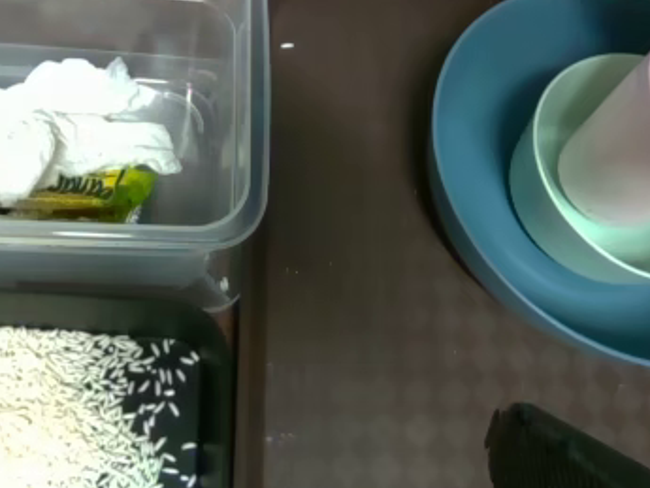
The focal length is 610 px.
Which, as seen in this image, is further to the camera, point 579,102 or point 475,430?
point 579,102

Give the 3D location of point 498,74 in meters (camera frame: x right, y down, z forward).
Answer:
(0.093, -0.093, 0.352)

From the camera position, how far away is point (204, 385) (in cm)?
27.8

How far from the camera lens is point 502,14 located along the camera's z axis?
13.33 inches

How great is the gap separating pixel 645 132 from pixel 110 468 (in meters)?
0.268

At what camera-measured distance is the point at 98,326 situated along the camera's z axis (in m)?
0.270

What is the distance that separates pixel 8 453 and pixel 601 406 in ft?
0.918

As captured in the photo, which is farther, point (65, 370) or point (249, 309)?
point (249, 309)

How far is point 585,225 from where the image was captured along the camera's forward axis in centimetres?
33.4

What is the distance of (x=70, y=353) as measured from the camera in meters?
0.266

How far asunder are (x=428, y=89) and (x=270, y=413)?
0.204 metres

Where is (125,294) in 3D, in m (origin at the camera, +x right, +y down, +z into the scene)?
(-0.090, 0.023, 0.266)

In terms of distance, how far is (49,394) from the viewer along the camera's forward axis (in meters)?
0.259

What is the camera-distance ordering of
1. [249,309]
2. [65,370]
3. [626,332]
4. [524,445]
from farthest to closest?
[626,332] > [249,309] > [65,370] > [524,445]

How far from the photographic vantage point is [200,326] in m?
0.280

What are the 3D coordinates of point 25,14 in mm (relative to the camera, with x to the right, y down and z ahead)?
(-145, -112, 273)

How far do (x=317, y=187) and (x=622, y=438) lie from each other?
19.0 cm

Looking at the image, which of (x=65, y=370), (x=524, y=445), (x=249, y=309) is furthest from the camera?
(x=249, y=309)

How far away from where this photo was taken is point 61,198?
10.03 inches

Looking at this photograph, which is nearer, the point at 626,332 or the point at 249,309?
the point at 249,309

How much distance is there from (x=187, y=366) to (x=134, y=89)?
138mm

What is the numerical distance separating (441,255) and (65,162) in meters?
0.193

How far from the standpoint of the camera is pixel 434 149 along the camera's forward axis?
0.298 m
